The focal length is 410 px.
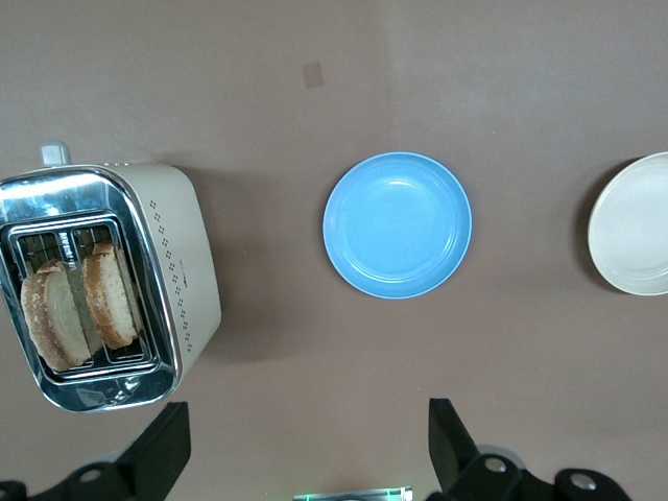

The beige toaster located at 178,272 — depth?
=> around 43.4 centimeters
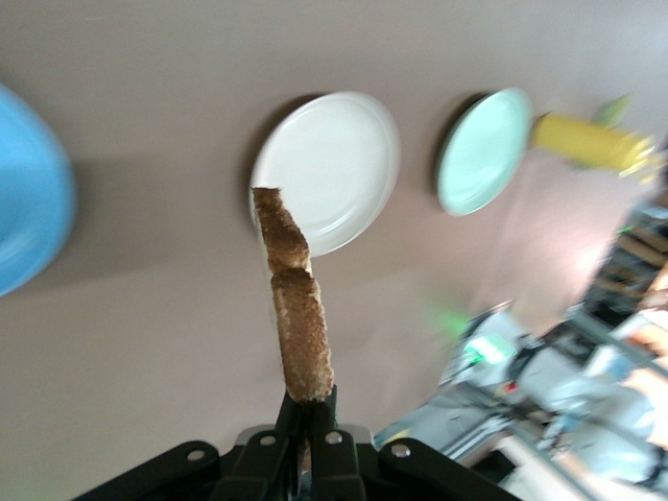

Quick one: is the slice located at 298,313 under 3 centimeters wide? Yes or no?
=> yes
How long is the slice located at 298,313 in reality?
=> around 8.7 centimeters
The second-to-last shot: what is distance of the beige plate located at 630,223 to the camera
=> around 55.0 centimeters
